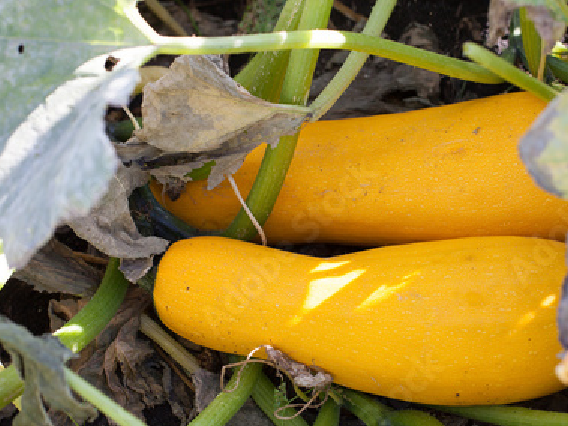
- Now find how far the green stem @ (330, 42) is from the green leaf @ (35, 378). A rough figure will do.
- Best guess: 23 centimetres.
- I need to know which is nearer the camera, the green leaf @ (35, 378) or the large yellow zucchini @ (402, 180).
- The green leaf, it seems.
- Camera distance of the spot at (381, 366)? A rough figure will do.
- Looks like 63 centimetres.
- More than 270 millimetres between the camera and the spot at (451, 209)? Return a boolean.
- true
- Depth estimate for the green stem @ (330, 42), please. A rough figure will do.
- I'd estimate 57 centimetres.
